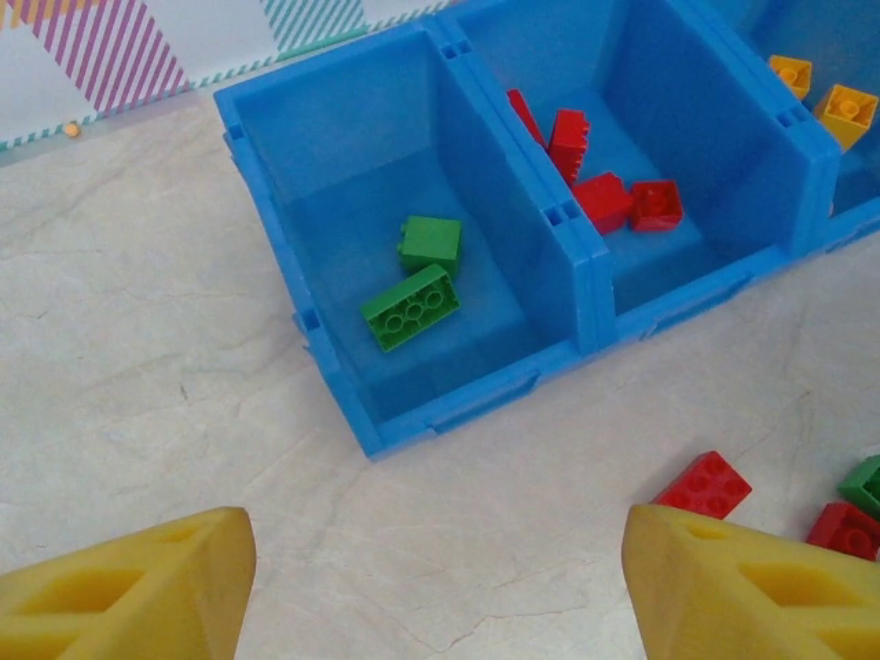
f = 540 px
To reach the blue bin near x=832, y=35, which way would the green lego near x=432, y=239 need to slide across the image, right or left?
right

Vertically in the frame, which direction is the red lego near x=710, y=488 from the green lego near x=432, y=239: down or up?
down

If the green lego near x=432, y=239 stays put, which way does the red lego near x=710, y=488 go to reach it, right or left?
left

